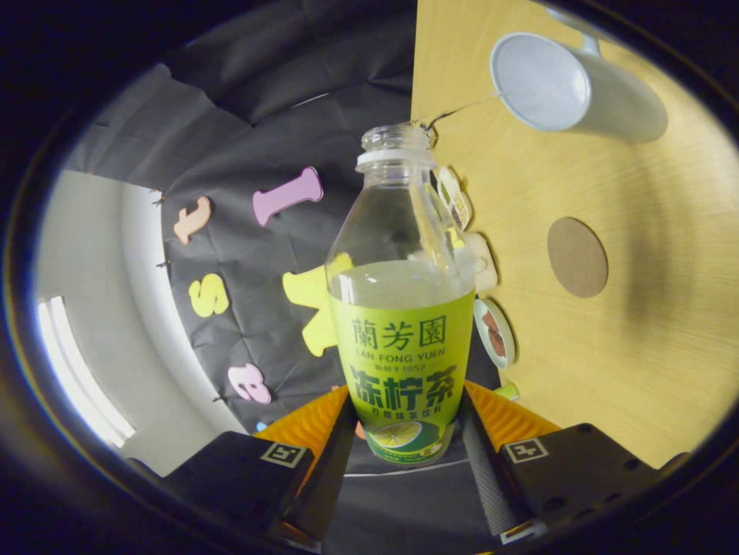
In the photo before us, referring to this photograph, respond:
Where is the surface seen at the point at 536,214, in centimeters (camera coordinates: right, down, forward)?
(24.7, -11.2, 29.9)

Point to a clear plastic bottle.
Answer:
(402, 307)

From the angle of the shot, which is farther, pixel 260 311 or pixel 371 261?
pixel 260 311

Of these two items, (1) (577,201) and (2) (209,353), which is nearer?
(1) (577,201)

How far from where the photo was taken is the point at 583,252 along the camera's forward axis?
0.691 feet

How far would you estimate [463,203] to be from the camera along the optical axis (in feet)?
1.780

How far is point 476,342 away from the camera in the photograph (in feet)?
2.362

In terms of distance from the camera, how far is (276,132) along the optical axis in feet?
2.589

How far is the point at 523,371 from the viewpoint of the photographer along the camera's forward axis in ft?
1.821

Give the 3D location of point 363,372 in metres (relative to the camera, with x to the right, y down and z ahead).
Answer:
(-0.003, 0.042, 0.091)

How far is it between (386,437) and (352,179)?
2.682 feet

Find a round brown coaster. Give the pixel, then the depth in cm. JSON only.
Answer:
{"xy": [578, 257], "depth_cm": 22.6}

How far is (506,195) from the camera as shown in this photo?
376 mm

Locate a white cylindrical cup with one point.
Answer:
(570,89)

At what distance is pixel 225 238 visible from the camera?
91.6 cm

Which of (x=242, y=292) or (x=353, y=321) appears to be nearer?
(x=353, y=321)

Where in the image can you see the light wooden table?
[663, 348]

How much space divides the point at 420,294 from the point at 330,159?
0.859 m

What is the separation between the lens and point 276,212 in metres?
0.851

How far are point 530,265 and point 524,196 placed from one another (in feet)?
0.505

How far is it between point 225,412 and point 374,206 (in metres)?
1.731
